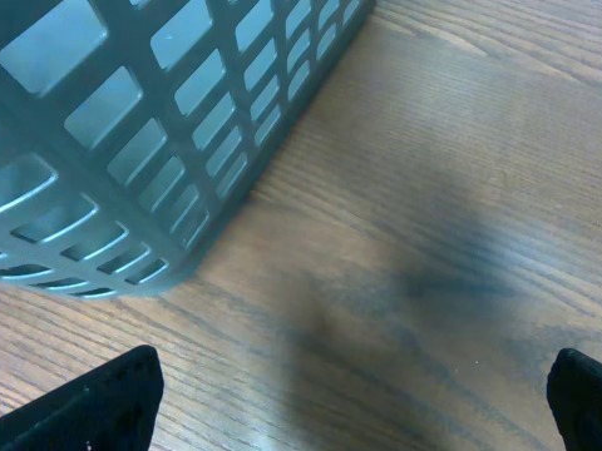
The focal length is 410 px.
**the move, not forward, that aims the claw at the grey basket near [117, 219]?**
8.0 centimeters left / 1.3 centimeters up.

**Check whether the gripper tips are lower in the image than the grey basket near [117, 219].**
Yes.

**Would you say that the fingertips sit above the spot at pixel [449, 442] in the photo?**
Yes.

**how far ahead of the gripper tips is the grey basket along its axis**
Around 5.6 centimeters.

